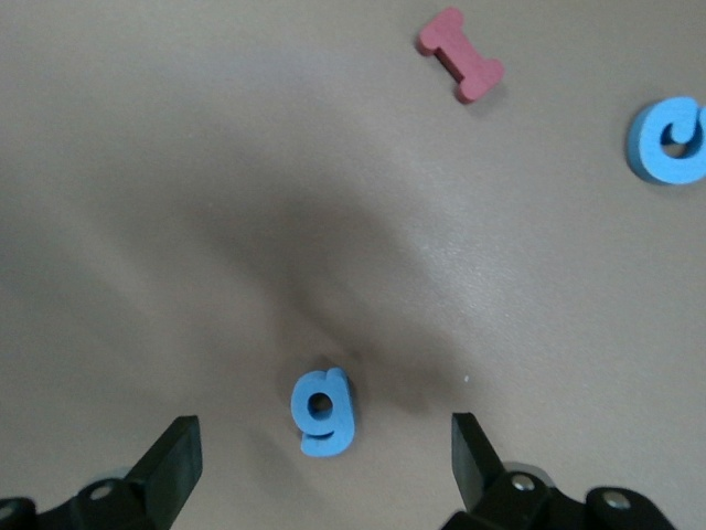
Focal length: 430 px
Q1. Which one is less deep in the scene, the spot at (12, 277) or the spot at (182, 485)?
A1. Going with the spot at (182, 485).

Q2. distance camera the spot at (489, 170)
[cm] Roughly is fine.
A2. I'd estimate 16 cm.

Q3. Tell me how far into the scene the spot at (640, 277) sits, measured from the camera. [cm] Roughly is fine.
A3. The camera is 17 cm from the spot at (640, 277).

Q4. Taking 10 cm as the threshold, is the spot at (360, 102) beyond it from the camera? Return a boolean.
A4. True

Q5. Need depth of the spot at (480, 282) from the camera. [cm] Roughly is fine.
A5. Depth: 17 cm.

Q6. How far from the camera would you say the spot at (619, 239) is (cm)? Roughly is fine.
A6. Estimated at 17 cm.

